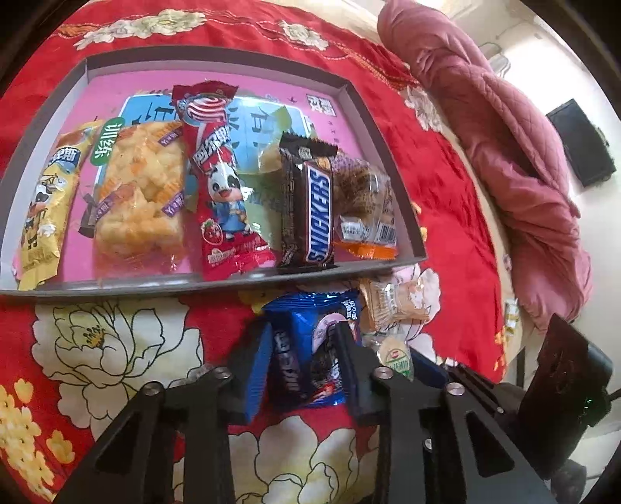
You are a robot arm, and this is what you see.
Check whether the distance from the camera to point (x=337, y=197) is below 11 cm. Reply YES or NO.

NO

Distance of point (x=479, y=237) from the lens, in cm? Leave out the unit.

32.4

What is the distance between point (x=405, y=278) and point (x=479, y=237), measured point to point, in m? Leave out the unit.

0.252

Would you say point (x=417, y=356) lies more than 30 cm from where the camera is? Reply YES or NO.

NO

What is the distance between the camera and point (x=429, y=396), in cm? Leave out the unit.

6.4

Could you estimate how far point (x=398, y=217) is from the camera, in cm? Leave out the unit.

18.9

